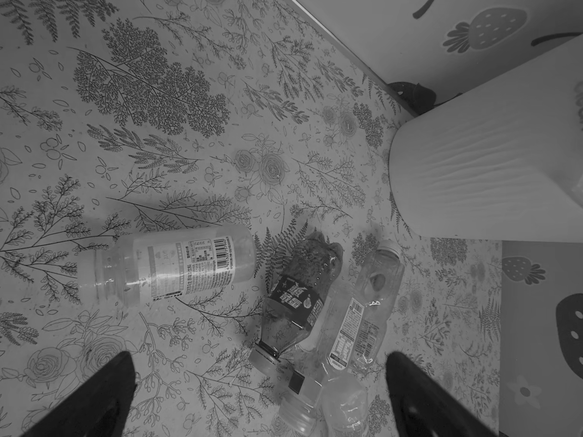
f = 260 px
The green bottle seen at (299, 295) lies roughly 19 cm from the fingertips.
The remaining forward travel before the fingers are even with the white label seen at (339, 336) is 15 cm.
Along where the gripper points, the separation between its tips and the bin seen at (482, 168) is 27 cm.
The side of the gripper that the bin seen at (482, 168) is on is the right.
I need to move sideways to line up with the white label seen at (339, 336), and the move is 9 cm right.
